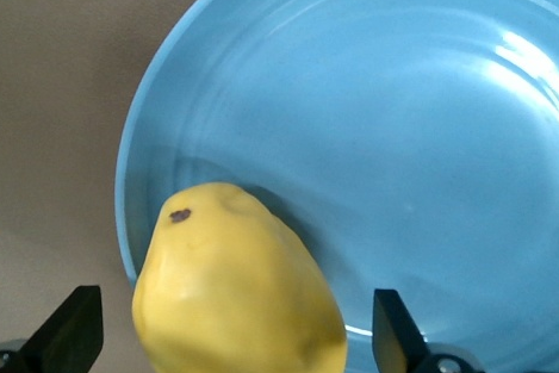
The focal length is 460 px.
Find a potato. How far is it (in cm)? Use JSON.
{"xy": [240, 315], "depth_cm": 12.2}
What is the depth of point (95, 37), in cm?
16.3
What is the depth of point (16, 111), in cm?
17.4
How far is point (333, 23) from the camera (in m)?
0.15
